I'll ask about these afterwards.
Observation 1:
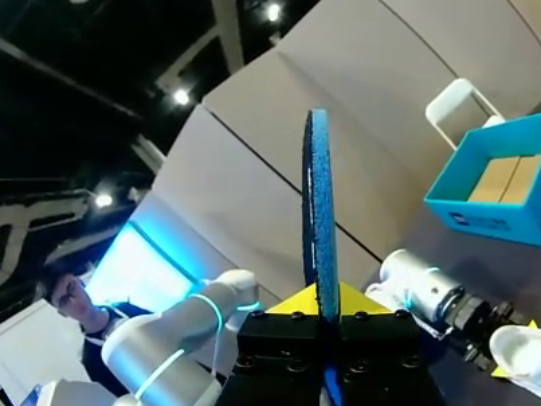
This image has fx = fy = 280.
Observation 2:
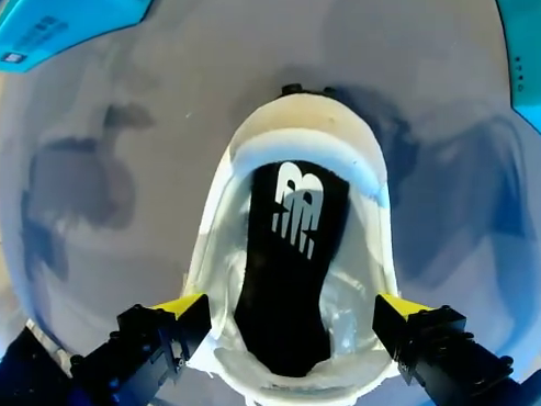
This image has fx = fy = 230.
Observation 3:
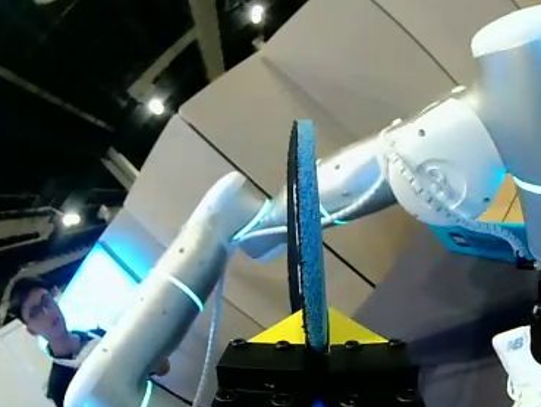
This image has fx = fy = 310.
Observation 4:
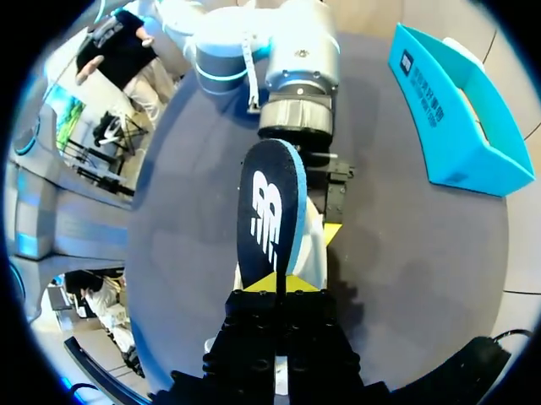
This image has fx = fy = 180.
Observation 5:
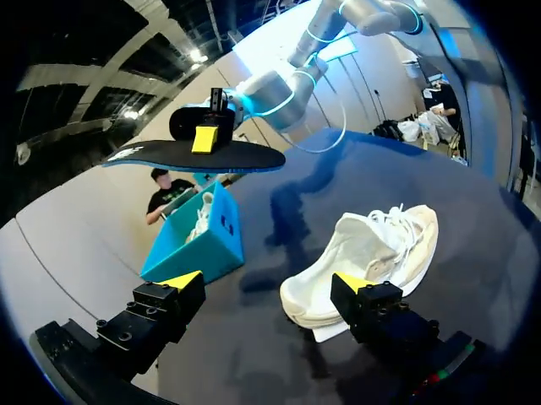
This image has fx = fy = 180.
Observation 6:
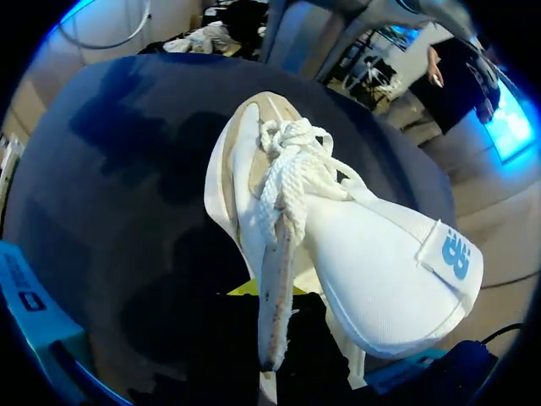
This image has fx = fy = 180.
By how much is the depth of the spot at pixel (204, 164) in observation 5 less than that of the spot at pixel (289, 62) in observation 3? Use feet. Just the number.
5.7
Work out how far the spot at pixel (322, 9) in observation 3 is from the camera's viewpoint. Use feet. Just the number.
5.7
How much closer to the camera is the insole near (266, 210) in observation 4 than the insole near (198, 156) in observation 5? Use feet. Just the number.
0.2
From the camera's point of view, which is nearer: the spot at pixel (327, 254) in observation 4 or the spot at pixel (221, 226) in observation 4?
spot at pixel (327, 254) in observation 4
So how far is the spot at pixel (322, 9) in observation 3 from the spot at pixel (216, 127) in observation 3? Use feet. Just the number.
3.5
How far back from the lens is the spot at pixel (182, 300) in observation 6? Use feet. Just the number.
0.6
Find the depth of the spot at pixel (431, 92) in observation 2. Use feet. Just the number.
0.5
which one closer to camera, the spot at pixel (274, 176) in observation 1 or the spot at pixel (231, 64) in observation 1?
spot at pixel (274, 176) in observation 1
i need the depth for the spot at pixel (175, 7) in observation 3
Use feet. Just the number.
13.4
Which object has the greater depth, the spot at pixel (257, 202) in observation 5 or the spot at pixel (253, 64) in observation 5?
spot at pixel (253, 64) in observation 5
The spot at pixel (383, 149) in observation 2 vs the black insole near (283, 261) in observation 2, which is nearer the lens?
black insole near (283, 261) in observation 2
